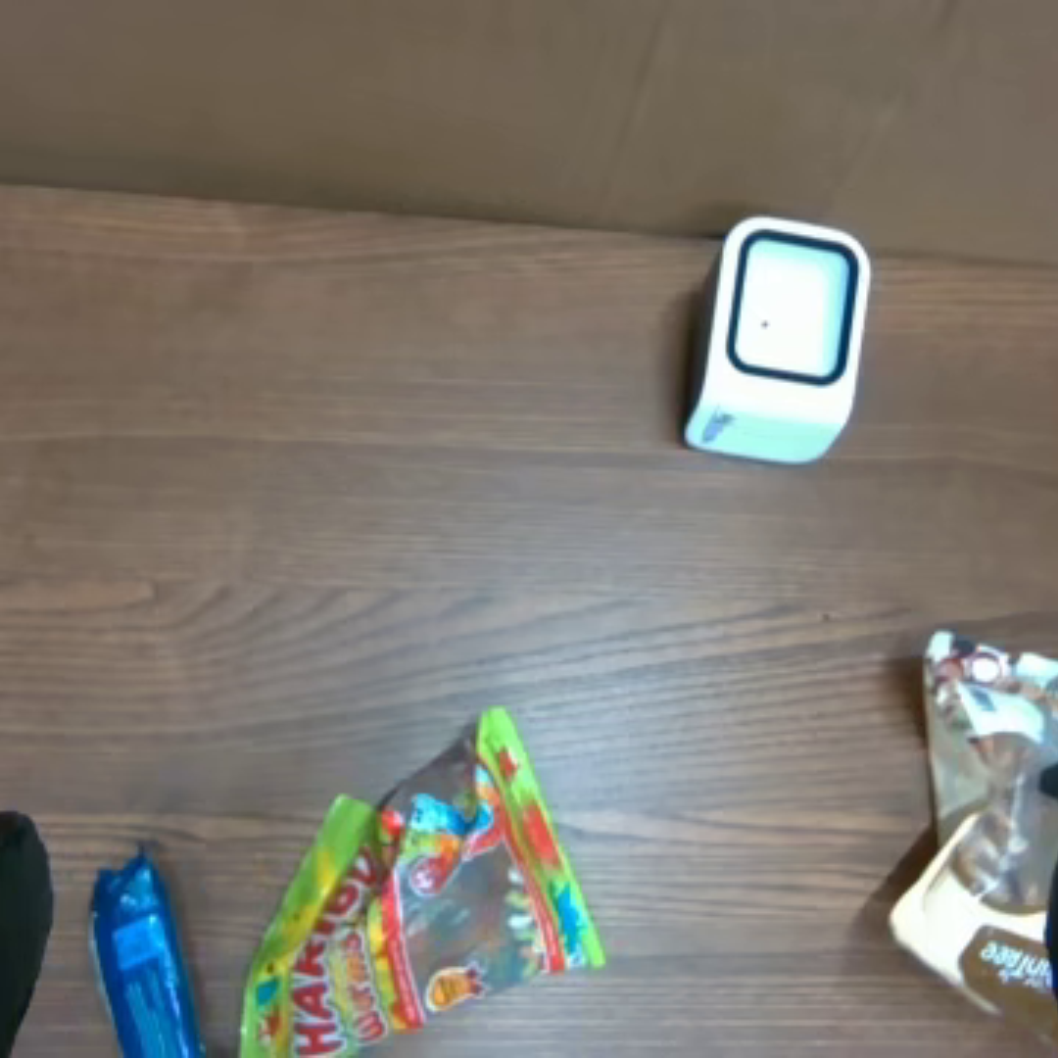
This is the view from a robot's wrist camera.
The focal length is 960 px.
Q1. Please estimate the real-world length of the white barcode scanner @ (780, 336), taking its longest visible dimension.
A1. 140 millimeters.

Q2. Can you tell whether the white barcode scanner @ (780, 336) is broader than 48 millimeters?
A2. Yep.

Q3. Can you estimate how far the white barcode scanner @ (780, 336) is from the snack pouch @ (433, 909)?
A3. 360 millimeters.

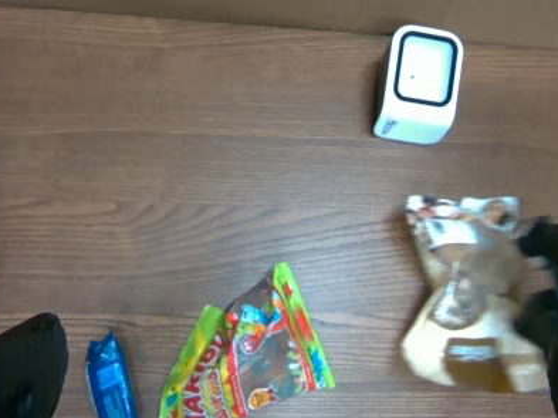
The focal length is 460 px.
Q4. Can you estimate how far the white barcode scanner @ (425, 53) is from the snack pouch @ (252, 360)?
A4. 393 millimeters.

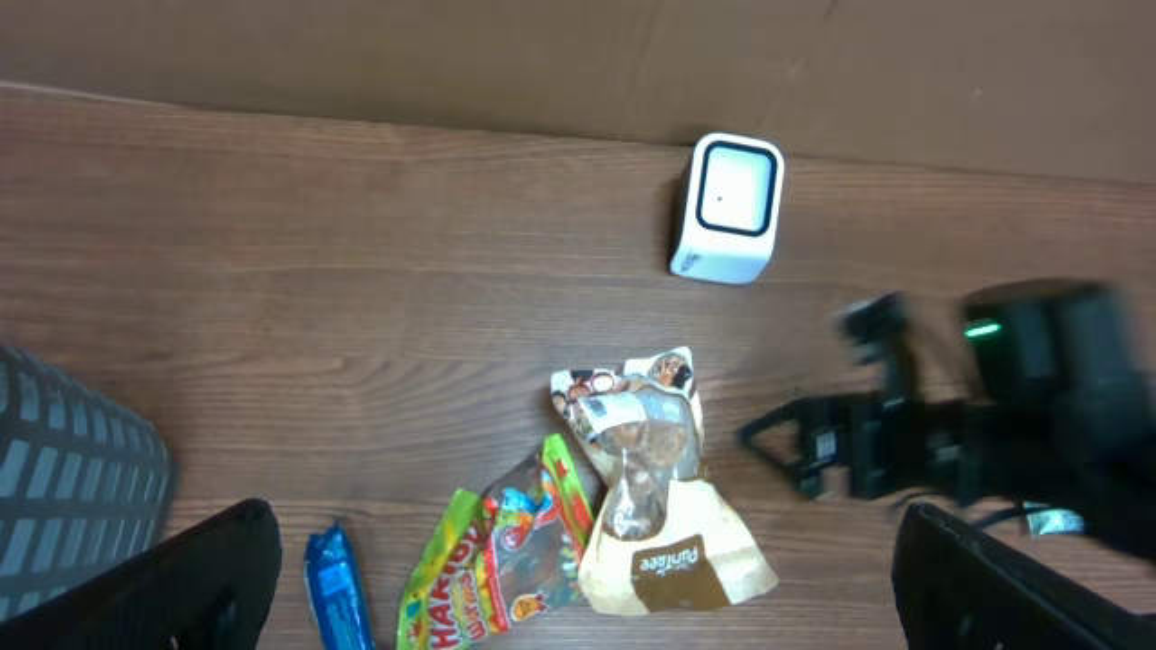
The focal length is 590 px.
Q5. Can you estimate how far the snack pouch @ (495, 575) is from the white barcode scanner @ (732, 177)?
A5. 402 millimeters.

